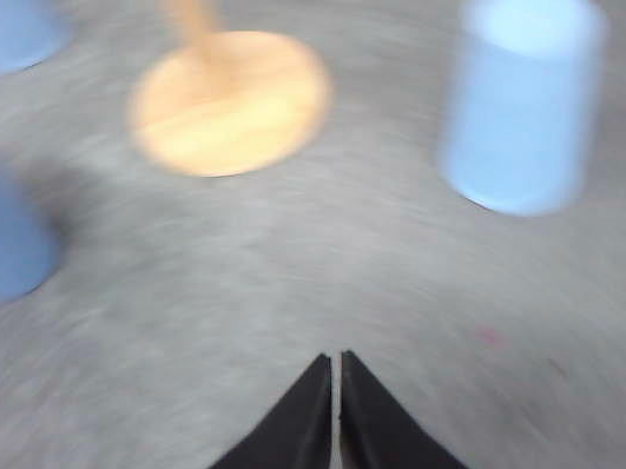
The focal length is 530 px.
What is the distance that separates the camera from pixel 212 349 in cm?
31.4

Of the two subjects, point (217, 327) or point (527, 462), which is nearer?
point (527, 462)

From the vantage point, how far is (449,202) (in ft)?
1.131

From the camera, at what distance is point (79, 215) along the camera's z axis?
1.276 feet

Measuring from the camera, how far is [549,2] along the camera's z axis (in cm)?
27.0

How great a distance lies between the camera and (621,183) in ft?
1.086

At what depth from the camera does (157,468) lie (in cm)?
28.1

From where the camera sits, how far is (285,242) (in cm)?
34.8

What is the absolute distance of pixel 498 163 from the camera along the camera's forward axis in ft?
1.013

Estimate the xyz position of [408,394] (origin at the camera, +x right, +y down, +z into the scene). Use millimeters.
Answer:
(51, 85, 281)

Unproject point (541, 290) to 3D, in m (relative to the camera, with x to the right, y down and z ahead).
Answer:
(0.131, 0.032, 0.301)

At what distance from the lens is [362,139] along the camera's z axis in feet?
1.267

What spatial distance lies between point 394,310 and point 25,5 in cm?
41.8

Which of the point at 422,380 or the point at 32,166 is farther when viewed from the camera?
the point at 32,166

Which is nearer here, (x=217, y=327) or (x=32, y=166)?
(x=217, y=327)

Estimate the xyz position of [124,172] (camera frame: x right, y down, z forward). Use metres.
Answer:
(-0.140, -0.046, 0.406)

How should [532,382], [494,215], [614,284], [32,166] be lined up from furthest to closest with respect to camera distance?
[32,166] > [494,215] > [614,284] > [532,382]

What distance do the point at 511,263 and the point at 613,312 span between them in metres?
0.060

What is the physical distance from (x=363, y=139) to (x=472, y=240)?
0.370ft

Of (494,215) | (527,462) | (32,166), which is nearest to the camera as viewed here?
(527,462)

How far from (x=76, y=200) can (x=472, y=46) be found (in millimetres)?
291

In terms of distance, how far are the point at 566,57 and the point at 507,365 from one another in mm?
159

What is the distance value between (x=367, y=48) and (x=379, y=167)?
0.128m
